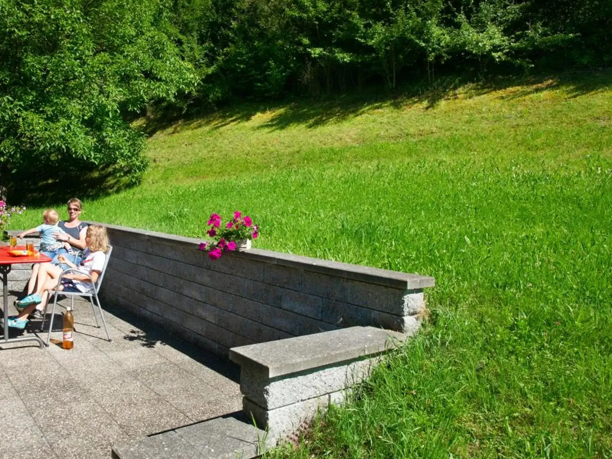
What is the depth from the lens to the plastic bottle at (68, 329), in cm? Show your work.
Edge pixels: (68, 309), (67, 349)
Physical size across the view ≈ 37.1 cm
Apparent size = √((68 - 67)² + (349 - 309)²) = 40 px
Focal length ≈ 550 px
Depth = focal length × physical size / apparent size = 550 × 37.1 / 40 = 510.1 cm
